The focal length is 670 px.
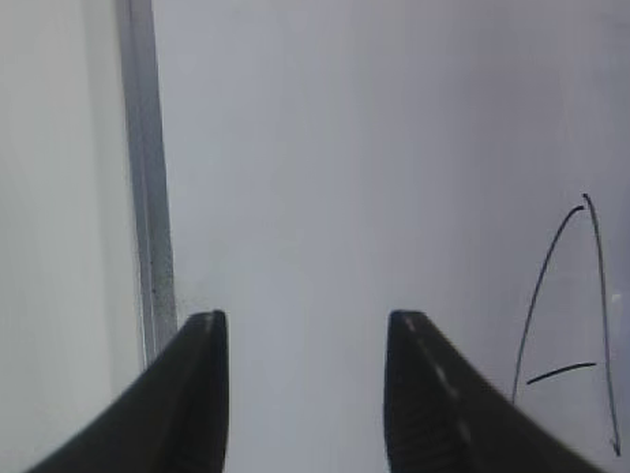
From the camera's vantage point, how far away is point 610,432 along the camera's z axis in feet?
1.338

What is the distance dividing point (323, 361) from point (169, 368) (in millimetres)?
267

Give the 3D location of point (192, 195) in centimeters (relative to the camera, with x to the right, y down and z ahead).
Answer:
(-6.1, -2.0, 33.4)

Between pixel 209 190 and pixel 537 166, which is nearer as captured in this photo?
pixel 209 190

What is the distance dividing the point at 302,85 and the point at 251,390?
15.9 centimetres

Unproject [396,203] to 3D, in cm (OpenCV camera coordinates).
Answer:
(4.4, -1.8, 36.5)

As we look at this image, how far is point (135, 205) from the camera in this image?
1.083 ft

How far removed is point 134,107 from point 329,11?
0.374 ft

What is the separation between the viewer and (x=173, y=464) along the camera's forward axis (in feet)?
0.249

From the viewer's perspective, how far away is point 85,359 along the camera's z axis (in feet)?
1.086

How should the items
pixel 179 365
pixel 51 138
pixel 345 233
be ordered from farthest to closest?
pixel 345 233 > pixel 51 138 > pixel 179 365

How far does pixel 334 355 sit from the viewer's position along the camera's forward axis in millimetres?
359

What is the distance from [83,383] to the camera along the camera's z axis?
0.332 meters

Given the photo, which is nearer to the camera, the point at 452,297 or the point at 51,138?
the point at 51,138

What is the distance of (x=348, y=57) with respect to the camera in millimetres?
353

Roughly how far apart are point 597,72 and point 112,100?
10.92 inches

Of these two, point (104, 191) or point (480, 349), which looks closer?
point (104, 191)

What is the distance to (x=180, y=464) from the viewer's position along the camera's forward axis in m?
0.079

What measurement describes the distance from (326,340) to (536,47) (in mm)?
205

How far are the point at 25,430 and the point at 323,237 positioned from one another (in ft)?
0.561

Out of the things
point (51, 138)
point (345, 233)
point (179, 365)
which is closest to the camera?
point (179, 365)

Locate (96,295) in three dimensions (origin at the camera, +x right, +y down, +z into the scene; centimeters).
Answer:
(-10.8, 2.9, 33.1)

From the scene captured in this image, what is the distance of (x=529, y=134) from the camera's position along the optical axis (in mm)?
386
